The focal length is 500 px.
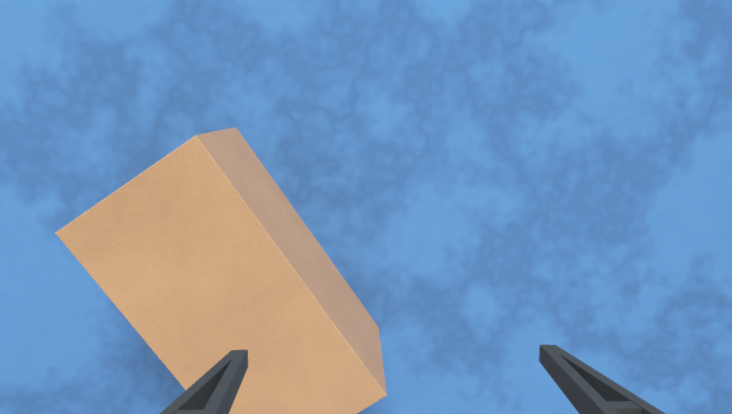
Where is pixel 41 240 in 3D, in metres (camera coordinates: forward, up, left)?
(0.206, -0.014, 0.134)

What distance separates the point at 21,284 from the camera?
0.210 meters

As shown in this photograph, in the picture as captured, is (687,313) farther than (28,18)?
Yes

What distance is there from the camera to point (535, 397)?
227mm

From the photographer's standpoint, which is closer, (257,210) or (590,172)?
(257,210)

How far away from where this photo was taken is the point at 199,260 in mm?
155

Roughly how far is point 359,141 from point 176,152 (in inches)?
3.01

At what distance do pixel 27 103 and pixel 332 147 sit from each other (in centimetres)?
12.1

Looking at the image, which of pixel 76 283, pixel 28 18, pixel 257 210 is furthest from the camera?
pixel 76 283

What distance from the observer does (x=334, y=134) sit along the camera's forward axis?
201 mm

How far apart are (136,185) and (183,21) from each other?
0.076m

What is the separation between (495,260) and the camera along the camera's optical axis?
0.213m

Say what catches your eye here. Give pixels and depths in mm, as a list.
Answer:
- block [231,281]: 157 mm

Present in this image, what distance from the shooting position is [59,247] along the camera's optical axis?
0.679 ft

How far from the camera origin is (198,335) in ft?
0.525

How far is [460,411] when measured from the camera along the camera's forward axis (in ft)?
0.747

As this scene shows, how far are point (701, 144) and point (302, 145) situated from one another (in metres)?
0.165

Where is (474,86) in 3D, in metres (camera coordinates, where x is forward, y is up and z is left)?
(0.198, 0.048, -0.043)
